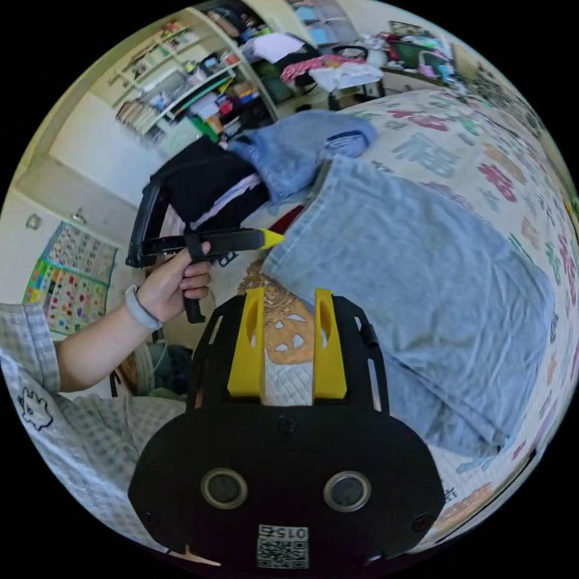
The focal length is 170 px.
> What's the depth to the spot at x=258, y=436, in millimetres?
41 millimetres
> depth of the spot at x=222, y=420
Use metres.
0.044 metres
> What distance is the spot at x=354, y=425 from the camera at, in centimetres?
4.4 centimetres
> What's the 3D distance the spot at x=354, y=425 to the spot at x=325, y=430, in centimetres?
1.0 centimetres
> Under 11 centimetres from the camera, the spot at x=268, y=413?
yes
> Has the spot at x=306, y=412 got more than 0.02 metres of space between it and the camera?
yes
